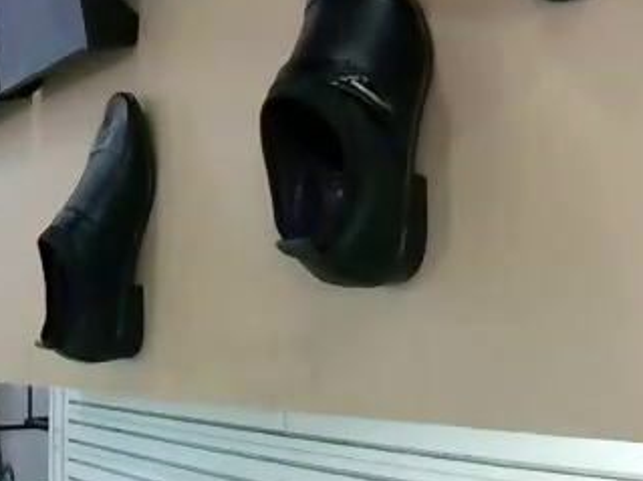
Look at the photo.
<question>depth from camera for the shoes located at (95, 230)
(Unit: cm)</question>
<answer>66.2 centimeters</answer>
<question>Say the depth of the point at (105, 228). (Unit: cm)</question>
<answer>66.9 centimeters</answer>
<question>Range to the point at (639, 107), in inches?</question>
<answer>16.0 inches</answer>
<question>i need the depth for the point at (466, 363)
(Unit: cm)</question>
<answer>47.0 centimeters</answer>
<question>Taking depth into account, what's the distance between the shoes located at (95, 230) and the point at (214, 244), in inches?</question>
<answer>4.6 inches</answer>
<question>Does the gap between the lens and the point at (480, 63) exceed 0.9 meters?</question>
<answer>no</answer>
